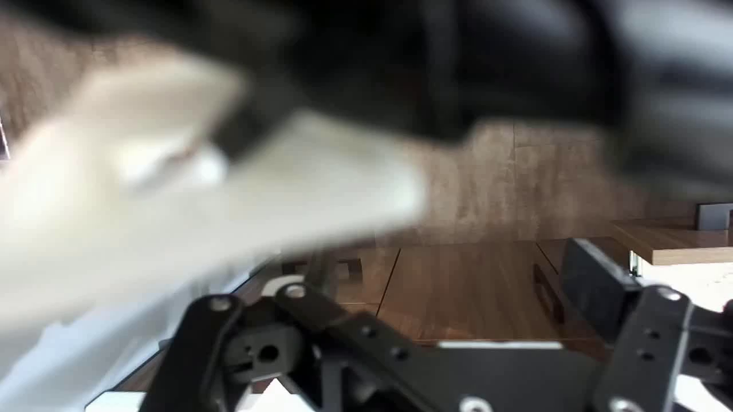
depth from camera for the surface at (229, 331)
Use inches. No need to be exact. 4
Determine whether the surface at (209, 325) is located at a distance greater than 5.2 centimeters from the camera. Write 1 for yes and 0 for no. 1
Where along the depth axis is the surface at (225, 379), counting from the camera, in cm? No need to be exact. 9
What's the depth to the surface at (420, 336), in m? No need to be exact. 0.75
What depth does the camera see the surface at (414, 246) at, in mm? 1333
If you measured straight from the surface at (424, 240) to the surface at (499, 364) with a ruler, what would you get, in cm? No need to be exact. 130
